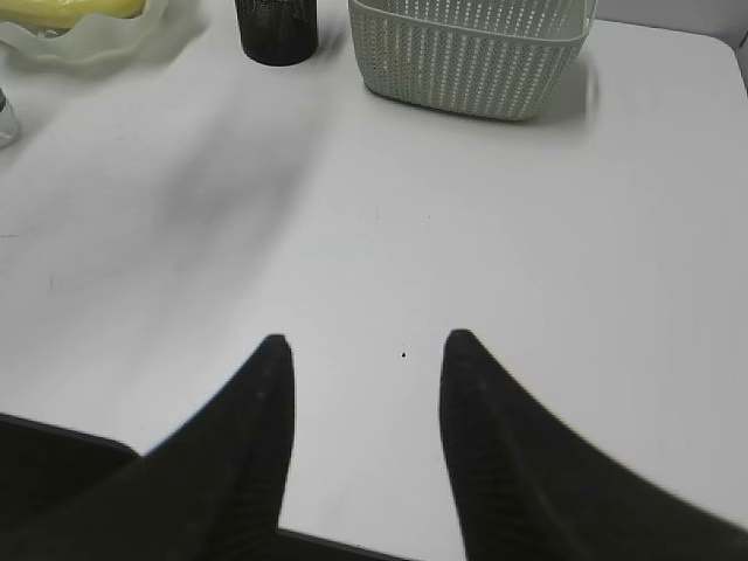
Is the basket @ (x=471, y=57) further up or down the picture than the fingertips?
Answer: The basket @ (x=471, y=57) is further up in the picture.
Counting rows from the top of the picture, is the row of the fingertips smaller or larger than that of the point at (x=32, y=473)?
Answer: The row number is smaller for the fingertips.
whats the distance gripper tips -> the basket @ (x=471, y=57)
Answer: That's about 0.39 metres.
